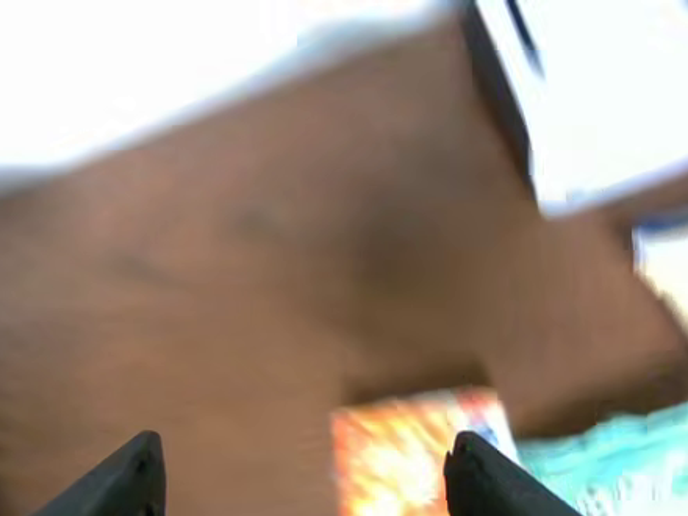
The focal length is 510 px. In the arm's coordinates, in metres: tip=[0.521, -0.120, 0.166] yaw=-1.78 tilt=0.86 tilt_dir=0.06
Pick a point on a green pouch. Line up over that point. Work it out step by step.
Green pouch: pixel (649, 460)
Spot straight below the gripper: (393, 470)
Gap right in the picture ≈ 0.100 m
Gap up in the picture ≈ 0.004 m
Picture right, in the arm's axes = (cos(yaw), sin(yaw)) = (cos(-1.78), sin(-1.78)) = (-0.208, -0.978)
Picture up, in the arm's axes = (-sin(yaw), cos(yaw)) = (0.978, -0.208)
Move = gap right × picture right + gap up × picture up = 0.100 × (-0.208, -0.978) + 0.004 × (0.978, -0.208) = (-0.017, -0.099) m
Target = tip + move = (0.521, -0.120) + (-0.017, -0.099) = (0.504, -0.219) m
Length of the move = √((-0.017)² + (-0.099)²) = 0.100 m
Lined up before moving (within 0.02 m)? 0.100 ≥ 0.02, so no
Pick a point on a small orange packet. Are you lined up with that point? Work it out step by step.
Small orange packet: pixel (413, 468)
Spot straight below the gripper: (393, 470)
Gap right in the picture ≈ 0.009 m
Gap up in the picture ≈ 0.001 m
Picture right, in the arm's axes = (cos(yaw), sin(yaw)) = (cos(-1.78), sin(-1.78)) = (-0.208, -0.978)
Picture up, in the arm's axes = (-sin(yaw), cos(yaw)) = (0.978, -0.208)
Move = gap right × picture right + gap up × picture up = 0.009 × (-0.208, -0.978) + 0.001 × (0.978, -0.208) = (-0.001, -0.009) m
Target = tip + move = (0.521, -0.120) + (-0.001, -0.009) = (0.520, -0.129) m
Length of the move = √((-0.001)² + (-0.009)²) = 0.009 m
Lined up (within 0.02 m)? 0.009 < 0.02, so yes
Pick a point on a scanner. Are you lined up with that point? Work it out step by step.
Scanner: pixel (624, 94)
Spot straight below the gripper: (393, 470)
Gap right in the picture ≈ 0.109 m
Gap up in the picture ≈ 0.148 m
Picture right, in the arm's axes = (cos(yaw), sin(yaw)) = (cos(-1.78), sin(-1.78)) = (-0.208, -0.978)
Picture up, in the arm's axes = (-sin(yaw), cos(yaw)) = (0.978, -0.208)
Move = gap right × picture right + gap up × picture up = 0.109 × (-0.208, -0.978) + 0.148 × (0.978, -0.208) = (0.122, -0.137) m
Target = tip + move = (0.521, -0.120) + (0.122, -0.137) = (0.643, -0.257) m
Length of the move = √(0.122² + (-0.137)²) = 0.183 m
Lined up (within 0.02 m)? 0.183 ≥ 0.02, so no
